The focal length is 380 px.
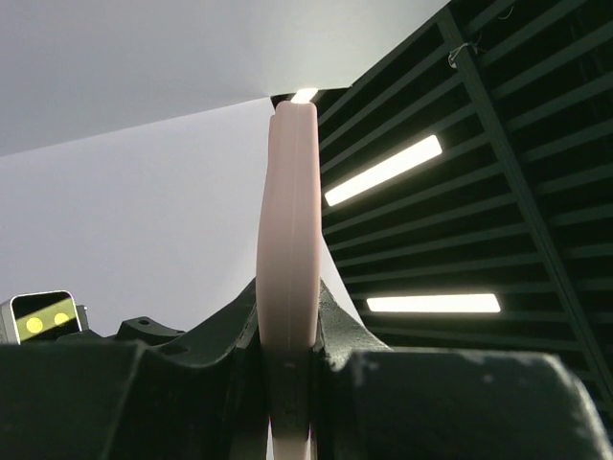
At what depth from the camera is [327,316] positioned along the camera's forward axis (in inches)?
3.76

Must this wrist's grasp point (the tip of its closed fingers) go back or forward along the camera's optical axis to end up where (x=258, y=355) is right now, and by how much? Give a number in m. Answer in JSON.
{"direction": "back", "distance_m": 0.060}

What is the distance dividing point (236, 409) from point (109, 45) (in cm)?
59.0

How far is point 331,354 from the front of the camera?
71 mm

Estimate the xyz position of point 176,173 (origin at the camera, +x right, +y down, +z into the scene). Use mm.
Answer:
(-283, -134, 832)

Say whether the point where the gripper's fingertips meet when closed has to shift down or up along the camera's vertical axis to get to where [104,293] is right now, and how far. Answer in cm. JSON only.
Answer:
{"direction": "down", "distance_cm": 9.8}

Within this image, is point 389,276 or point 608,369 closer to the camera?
point 608,369

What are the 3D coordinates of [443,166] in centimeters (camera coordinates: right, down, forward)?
(73.0, -35.6, 196.7)

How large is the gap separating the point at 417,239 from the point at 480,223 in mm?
488

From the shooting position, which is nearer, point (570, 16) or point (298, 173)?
point (298, 173)

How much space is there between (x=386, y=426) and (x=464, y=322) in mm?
2526

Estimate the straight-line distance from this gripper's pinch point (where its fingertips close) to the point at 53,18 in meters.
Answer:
0.480

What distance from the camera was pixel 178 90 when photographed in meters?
0.721

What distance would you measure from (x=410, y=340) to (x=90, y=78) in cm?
264.0

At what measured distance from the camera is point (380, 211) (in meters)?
2.483

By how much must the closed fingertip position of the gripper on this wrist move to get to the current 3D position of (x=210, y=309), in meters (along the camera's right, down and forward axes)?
(-0.200, 0.145, 0.668)

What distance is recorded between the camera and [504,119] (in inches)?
63.52

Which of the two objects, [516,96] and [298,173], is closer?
[298,173]

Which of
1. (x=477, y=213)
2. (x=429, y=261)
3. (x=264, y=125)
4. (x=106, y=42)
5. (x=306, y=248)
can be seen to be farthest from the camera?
(x=429, y=261)

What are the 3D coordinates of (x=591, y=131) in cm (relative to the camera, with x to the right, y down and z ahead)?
(105.1, -37.5, 136.3)

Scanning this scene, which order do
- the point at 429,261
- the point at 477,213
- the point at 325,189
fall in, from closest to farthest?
the point at 477,213, the point at 429,261, the point at 325,189

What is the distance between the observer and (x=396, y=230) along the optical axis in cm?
242.4

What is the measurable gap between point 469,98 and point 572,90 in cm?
42.4

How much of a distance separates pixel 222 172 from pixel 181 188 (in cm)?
10.4

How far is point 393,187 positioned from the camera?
2.369 meters

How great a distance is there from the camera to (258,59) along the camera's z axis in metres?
0.723

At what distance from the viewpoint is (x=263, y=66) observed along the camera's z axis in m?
0.761
